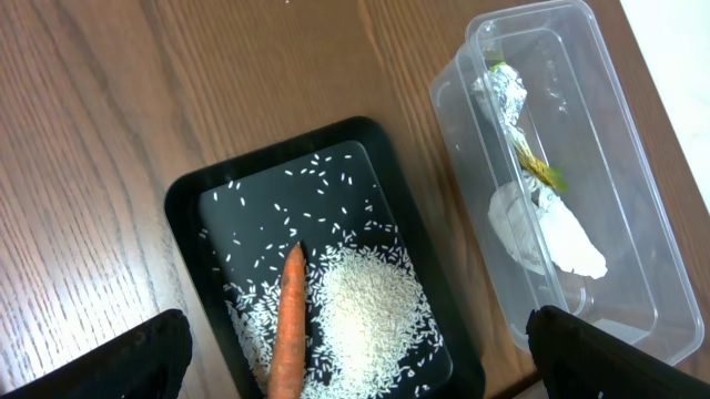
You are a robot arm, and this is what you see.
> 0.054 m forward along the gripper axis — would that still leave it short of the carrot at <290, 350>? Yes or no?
yes
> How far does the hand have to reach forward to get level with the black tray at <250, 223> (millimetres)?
roughly 197 mm
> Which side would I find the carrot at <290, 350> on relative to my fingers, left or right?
left
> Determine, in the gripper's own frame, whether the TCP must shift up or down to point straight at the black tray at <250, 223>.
down
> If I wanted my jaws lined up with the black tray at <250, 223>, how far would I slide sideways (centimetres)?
9.1 cm to the left
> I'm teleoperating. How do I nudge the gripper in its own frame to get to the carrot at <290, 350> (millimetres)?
53 mm to the left, 162 mm down and 133 mm forward
